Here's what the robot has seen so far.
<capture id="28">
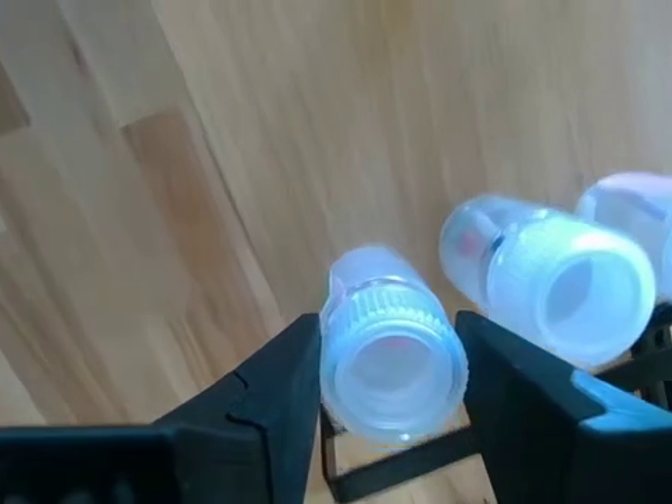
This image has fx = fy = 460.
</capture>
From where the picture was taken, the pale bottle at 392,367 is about 0.096 m away.
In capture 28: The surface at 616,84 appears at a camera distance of 0.287 m.
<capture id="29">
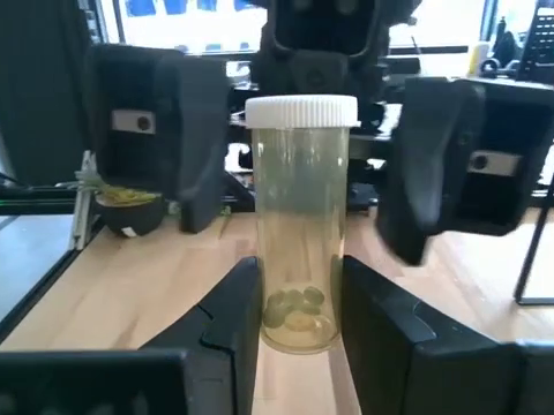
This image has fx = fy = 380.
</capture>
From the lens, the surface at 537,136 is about 0.130 m away.
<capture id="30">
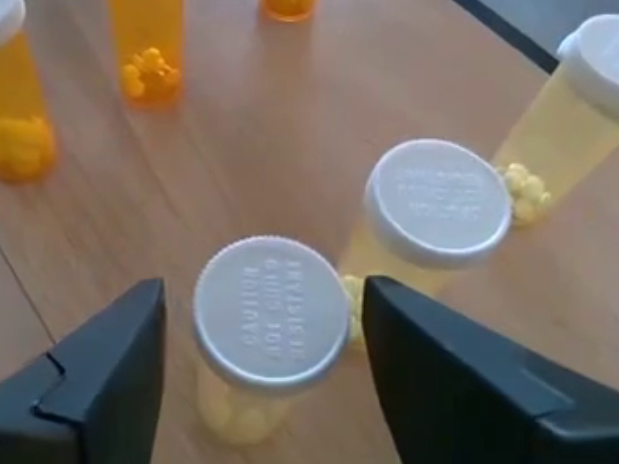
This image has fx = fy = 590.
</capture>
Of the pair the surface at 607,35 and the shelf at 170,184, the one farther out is the shelf at 170,184.
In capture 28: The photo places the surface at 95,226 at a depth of 0.284 m.
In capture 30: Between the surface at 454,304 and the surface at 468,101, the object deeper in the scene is the surface at 468,101.
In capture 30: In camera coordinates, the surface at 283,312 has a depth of 0.095 m.
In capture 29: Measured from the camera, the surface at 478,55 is 2.122 m away.
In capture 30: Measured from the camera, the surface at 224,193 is 0.171 m away.
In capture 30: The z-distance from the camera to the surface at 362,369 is 0.155 m.
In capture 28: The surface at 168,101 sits 0.270 m from the camera.
